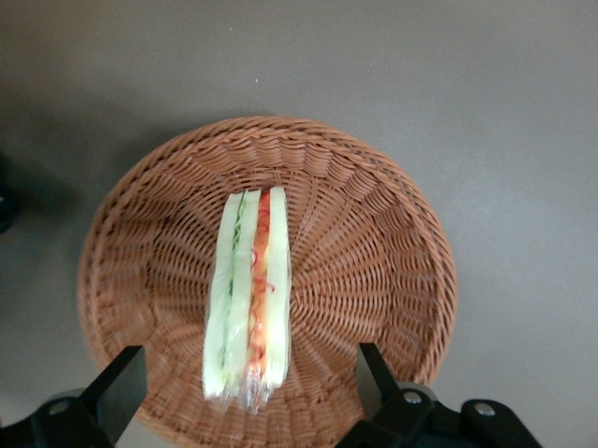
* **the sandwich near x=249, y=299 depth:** 232 millimetres
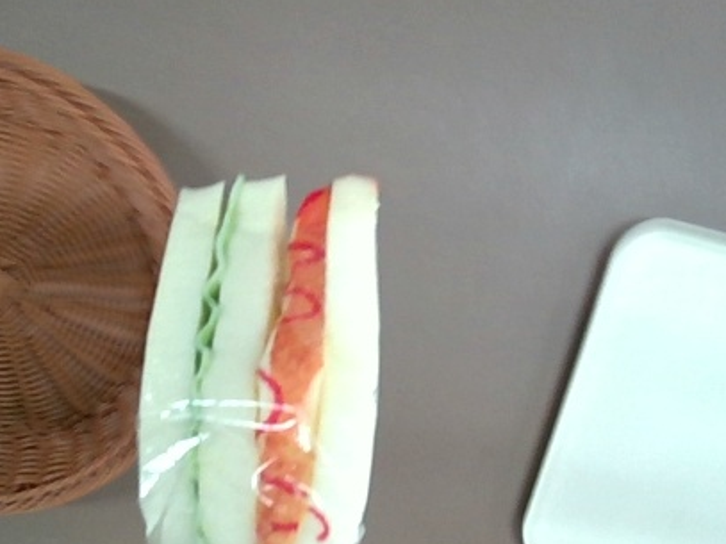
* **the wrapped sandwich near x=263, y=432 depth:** 130 millimetres
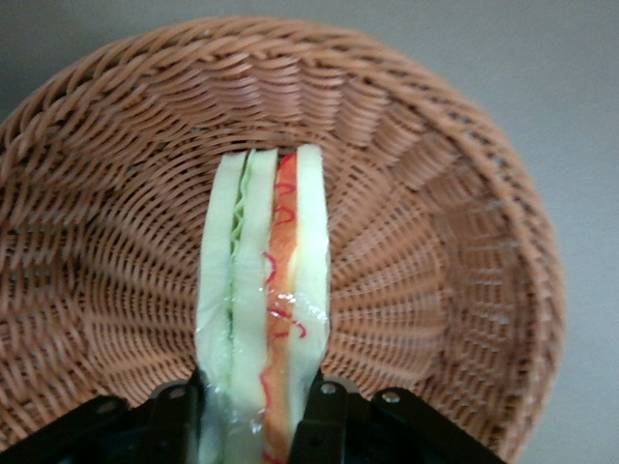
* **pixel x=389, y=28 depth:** 195 millimetres
